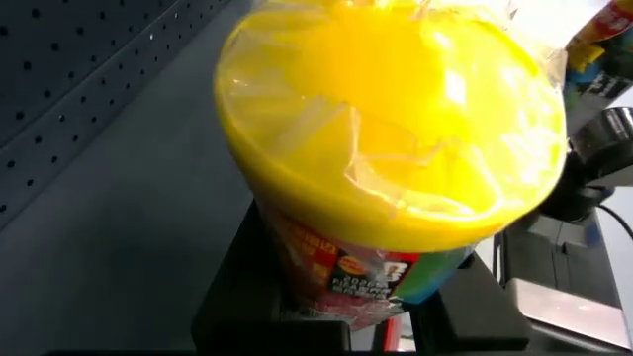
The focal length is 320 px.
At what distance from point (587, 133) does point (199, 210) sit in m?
0.49

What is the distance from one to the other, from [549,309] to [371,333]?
0.31 m

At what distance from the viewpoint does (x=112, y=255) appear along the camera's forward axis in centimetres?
24.5

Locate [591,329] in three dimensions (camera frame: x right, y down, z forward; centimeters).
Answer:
(33.7, 17.7, 39.3)

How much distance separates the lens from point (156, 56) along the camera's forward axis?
359 millimetres

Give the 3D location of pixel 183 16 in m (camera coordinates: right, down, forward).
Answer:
(-0.159, -0.202, 0.388)

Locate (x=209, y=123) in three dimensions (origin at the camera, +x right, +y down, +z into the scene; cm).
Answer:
(-10.9, -6.3, 33.3)

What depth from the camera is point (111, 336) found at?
0.21 m

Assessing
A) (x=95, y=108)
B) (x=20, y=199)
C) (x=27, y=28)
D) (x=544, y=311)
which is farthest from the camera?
(x=544, y=311)

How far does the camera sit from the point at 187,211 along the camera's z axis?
0.894 ft

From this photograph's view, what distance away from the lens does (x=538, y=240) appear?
0.47 metres

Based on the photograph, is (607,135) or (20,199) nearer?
(20,199)

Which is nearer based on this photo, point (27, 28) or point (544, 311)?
point (27, 28)

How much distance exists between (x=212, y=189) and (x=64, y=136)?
128 mm

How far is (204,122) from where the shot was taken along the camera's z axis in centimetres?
33.3

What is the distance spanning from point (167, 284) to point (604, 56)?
466mm

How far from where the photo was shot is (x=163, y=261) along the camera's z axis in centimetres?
24.7

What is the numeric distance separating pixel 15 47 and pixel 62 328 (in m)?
0.19

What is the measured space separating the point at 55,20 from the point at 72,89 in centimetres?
5.3

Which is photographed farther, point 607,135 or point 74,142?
point 607,135

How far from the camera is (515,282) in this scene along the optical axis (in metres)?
0.42

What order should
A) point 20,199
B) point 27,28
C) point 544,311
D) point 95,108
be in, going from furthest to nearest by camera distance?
1. point 544,311
2. point 95,108
3. point 20,199
4. point 27,28

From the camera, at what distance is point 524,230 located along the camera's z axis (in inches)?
18.73
